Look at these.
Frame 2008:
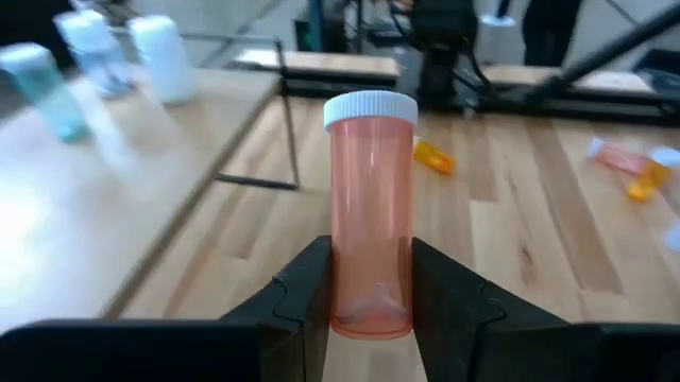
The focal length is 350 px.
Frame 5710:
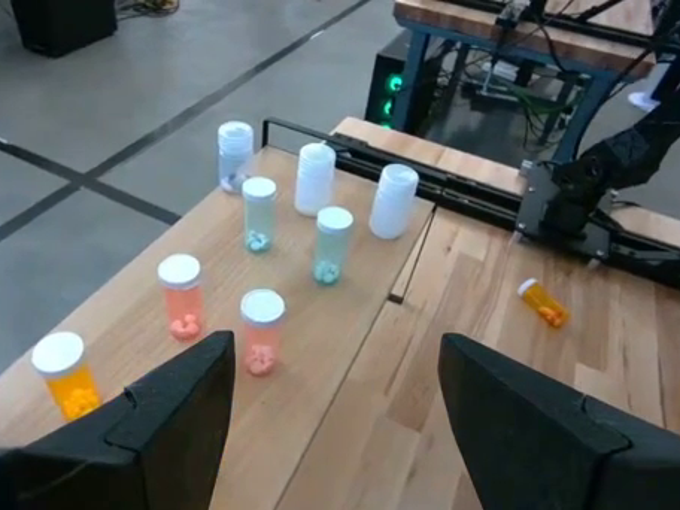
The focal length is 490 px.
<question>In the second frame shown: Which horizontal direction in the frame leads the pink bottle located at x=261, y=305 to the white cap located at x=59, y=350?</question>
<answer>Left</answer>
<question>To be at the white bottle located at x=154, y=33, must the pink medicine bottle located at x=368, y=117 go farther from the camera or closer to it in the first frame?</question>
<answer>Farther</answer>
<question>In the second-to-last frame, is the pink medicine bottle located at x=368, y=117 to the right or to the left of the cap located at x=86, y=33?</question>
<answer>Right</answer>
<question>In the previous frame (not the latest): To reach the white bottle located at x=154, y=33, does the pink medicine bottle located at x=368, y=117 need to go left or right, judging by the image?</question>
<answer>Left</answer>
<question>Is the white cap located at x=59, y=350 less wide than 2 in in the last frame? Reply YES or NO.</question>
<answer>YES</answer>
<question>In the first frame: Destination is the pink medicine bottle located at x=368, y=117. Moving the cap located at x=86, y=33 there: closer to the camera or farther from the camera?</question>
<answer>Closer</answer>
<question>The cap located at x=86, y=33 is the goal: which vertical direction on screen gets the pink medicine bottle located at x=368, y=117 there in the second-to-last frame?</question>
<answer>Up</answer>
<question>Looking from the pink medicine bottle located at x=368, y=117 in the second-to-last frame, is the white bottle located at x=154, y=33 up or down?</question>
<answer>Up</answer>
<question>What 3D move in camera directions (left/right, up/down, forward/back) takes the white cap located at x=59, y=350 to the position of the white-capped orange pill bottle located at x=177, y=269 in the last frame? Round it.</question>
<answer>Right: 2 in, up: 2 in, forward: 2 in</answer>
